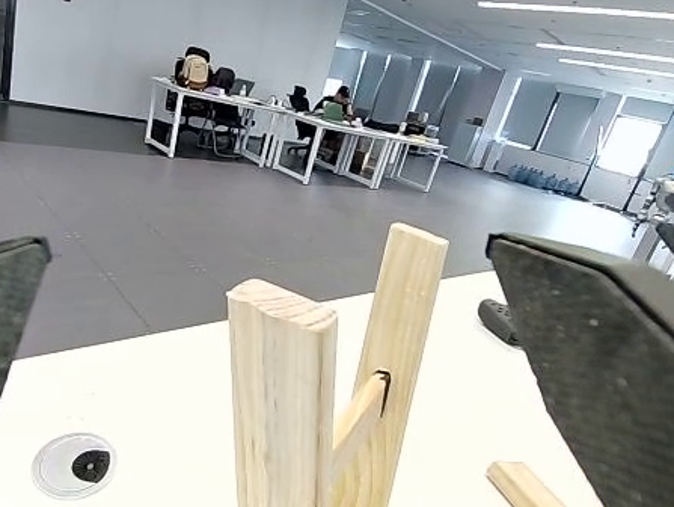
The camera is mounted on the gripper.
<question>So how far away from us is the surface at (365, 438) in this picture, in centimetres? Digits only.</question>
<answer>21.8</answer>
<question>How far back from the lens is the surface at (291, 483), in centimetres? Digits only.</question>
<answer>14.9</answer>
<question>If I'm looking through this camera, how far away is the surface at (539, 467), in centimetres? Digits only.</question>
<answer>50.0</answer>
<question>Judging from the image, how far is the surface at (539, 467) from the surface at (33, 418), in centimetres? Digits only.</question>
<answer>47.9</answer>
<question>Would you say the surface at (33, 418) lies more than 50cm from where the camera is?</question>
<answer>No</answer>
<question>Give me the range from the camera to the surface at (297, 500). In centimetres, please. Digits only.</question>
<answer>15.2</answer>
